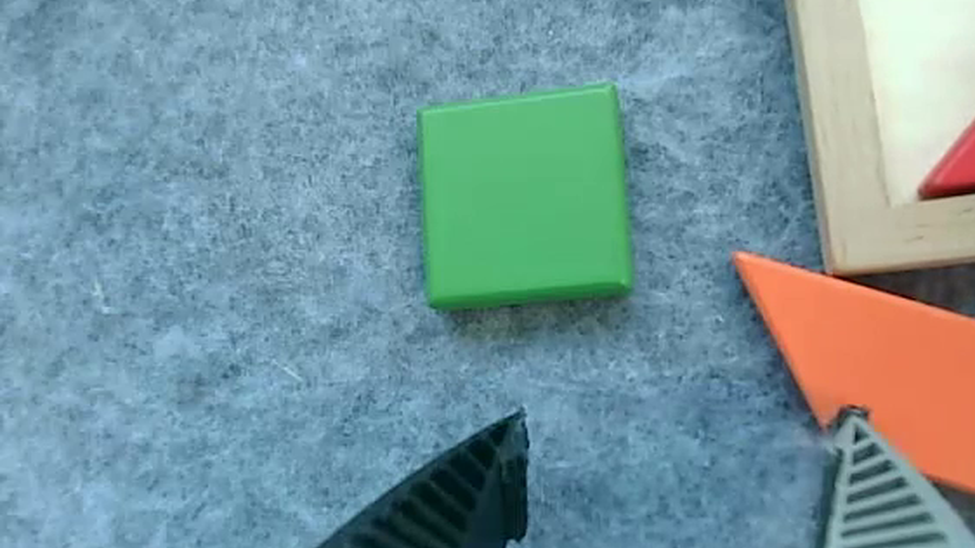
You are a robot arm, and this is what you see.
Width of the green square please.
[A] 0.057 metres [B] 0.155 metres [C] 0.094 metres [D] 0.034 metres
[D] 0.034 metres
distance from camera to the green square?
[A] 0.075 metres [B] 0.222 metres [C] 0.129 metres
[C] 0.129 metres
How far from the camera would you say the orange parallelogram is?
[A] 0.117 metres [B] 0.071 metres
[A] 0.117 metres
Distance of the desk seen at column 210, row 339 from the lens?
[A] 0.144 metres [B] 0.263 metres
[A] 0.144 metres
